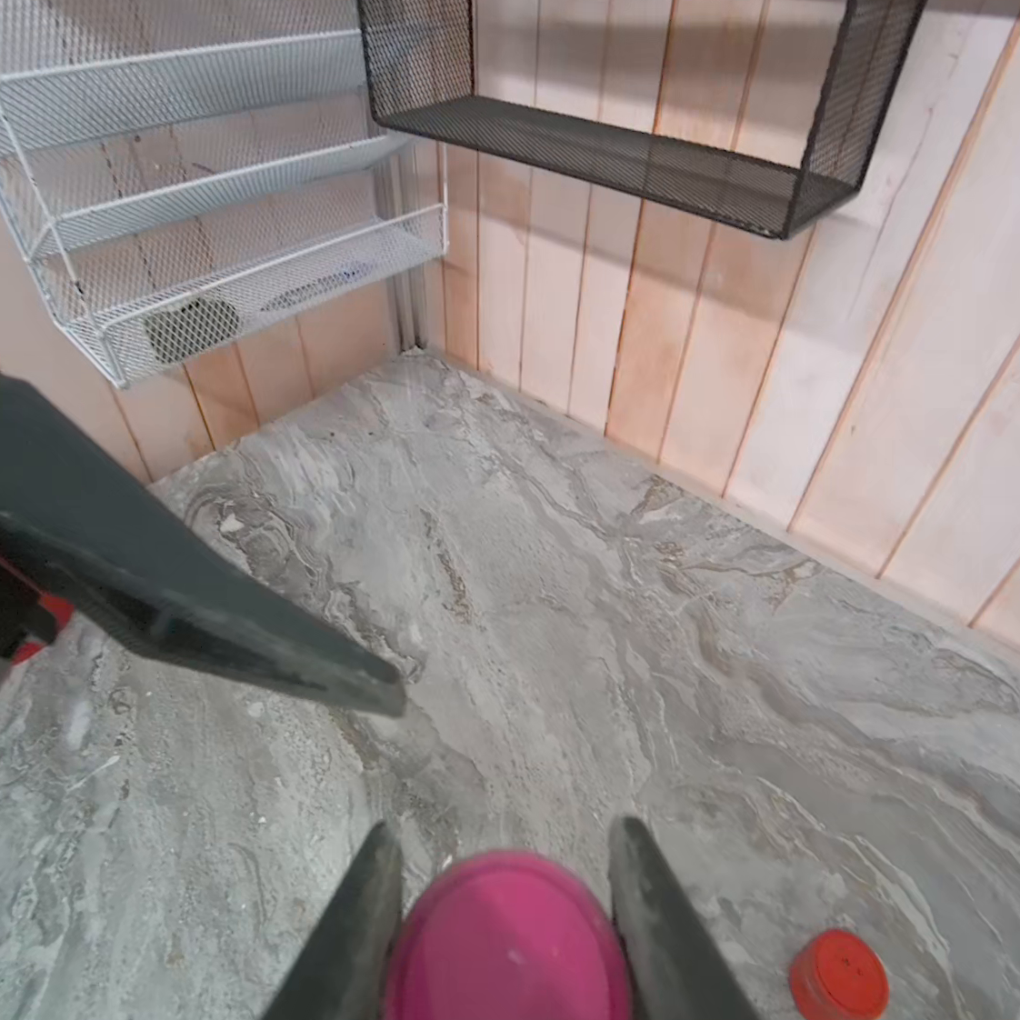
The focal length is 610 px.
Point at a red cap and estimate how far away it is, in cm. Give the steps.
Location: (840, 988)
Opposite edges: (793, 997), (882, 965)
Span in pixels = √((882 − 793)² + (997 − 965)²) = 95 px
Actual span ≈ 4.3 cm
Depth = focal length × actual span / span in pixels = 610 × 4.3 / 95 = 27.6 cm
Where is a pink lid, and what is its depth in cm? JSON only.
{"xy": [506, 985], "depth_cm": 7.5}
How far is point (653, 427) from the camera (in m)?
0.61
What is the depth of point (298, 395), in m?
0.72
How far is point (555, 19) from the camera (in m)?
0.49
